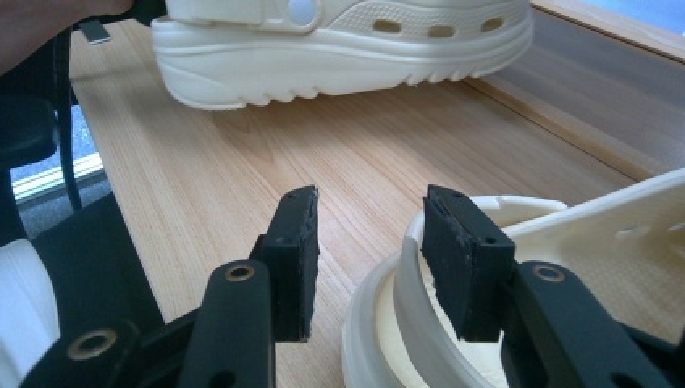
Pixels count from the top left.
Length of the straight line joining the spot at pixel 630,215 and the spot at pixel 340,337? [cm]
14 cm
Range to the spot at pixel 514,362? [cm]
7 cm
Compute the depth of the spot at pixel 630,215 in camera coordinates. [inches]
6 in
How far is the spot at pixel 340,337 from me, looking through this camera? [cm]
17 cm
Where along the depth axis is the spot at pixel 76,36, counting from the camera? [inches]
15 in
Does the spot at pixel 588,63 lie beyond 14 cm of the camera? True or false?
True
